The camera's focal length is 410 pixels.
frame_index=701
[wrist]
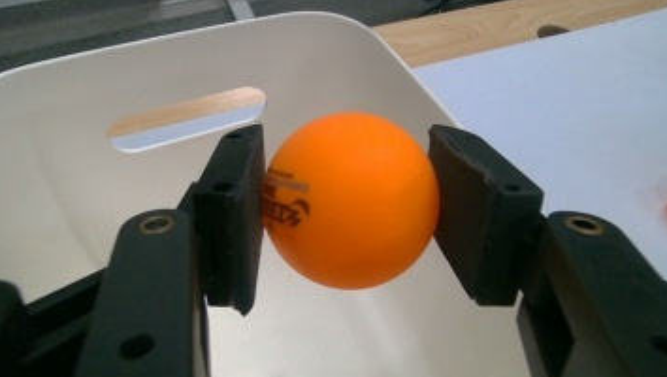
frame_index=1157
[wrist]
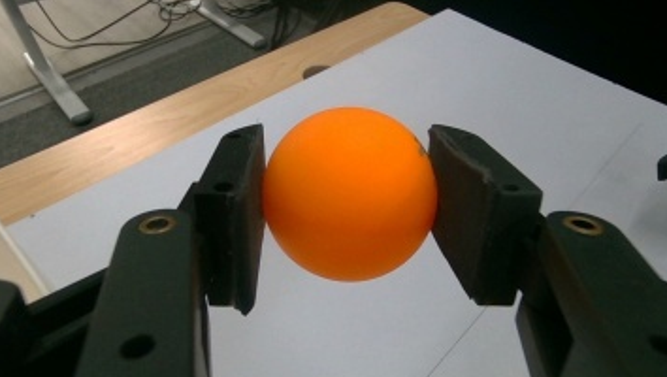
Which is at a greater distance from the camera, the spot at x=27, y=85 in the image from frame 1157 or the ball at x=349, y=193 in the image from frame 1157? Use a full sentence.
It would be the spot at x=27, y=85 in the image from frame 1157.
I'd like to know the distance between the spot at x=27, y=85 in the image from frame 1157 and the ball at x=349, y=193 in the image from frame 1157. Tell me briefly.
That's roughly 195.7 centimeters.
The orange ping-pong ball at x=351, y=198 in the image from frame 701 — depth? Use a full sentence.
The camera is 9.2 centimeters from the orange ping-pong ball at x=351, y=198 in the image from frame 701.
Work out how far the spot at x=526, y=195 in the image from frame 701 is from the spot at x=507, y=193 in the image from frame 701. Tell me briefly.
Estimated: 0.4 centimeters.
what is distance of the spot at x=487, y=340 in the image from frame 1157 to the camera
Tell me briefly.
Close to 28.5 centimeters.
